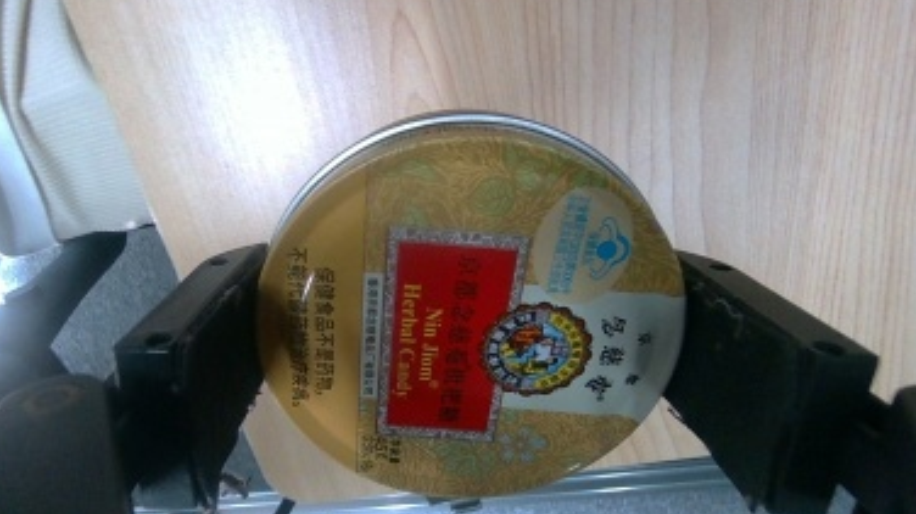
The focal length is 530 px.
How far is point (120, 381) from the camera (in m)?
0.066
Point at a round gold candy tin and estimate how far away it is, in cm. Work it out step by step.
Location: (473, 281)
Endpoints: (261, 304), (683, 304)
Apparent size = 683 - 261 = 422 px
Real size ≈ 6.6 cm
Depth = focal length * real size / apparent size = 530 * 6.6 / 422 = 8.3 cm
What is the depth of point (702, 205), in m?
0.227
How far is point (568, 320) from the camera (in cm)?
8.2
